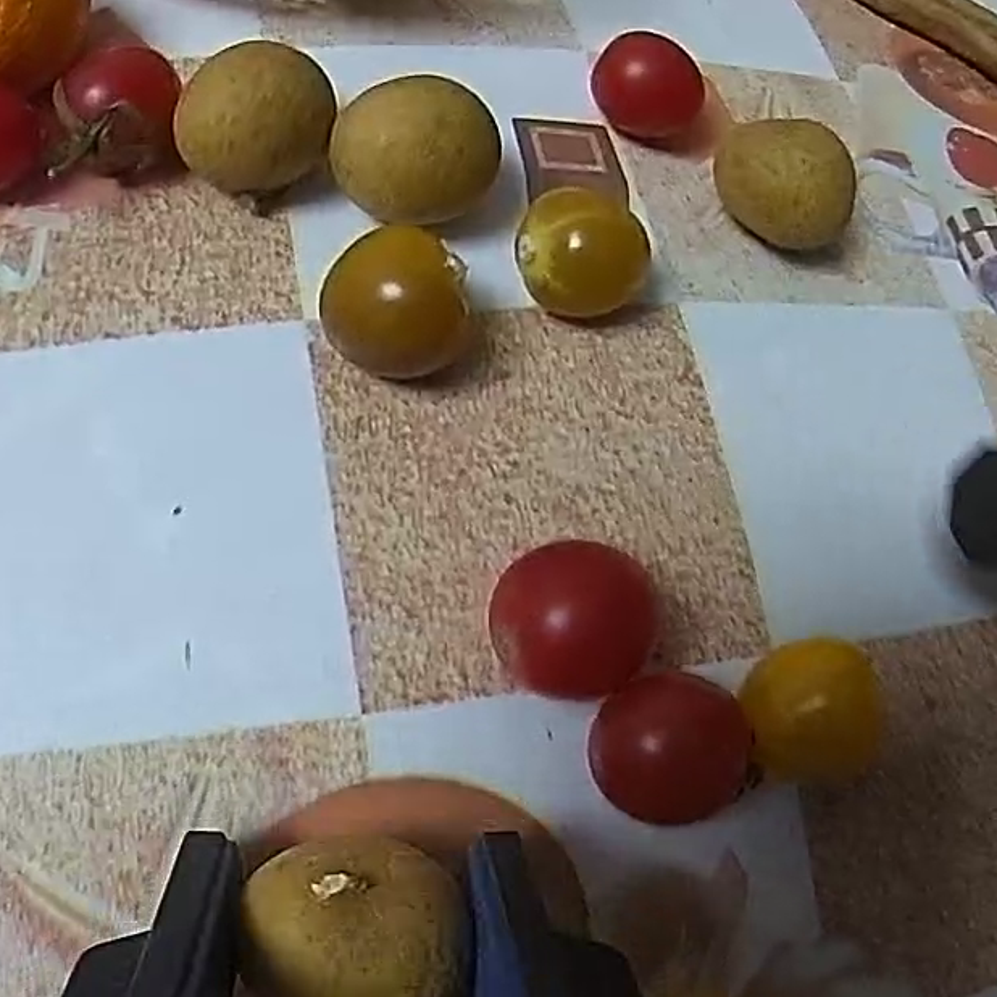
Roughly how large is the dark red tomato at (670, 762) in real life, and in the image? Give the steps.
True size ≈ 2.0 cm
Endpoints: (670, 671), (670, 825)
Size in the image = 825 − 671 = 154 px
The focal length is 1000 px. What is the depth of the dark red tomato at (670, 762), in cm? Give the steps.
Distance = focal length × true size ÷ size in the image = 1000 × 2.0 ÷ 154 = 13.0 cm
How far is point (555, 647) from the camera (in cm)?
12.7
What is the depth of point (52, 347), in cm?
14.9
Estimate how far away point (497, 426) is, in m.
0.152
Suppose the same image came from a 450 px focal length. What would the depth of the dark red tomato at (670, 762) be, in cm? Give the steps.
Distance = focal length × true size ÷ size in the image = 450 × 2.0 ÷ 154 = 5.8 cm
